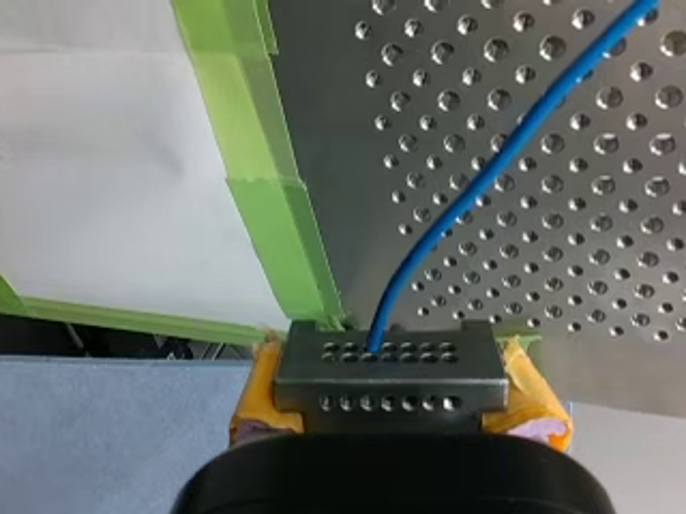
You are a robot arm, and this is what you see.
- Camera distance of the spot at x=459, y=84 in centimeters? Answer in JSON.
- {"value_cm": 25.3}
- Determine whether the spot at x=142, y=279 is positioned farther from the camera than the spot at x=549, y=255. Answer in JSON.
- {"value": true}
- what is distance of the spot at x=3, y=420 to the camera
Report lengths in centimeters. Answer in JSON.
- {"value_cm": 51.7}
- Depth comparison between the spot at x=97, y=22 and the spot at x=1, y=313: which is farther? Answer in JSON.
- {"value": "spot at x=1, y=313"}
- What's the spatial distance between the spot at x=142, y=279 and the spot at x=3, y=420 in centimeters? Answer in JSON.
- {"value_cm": 19.2}
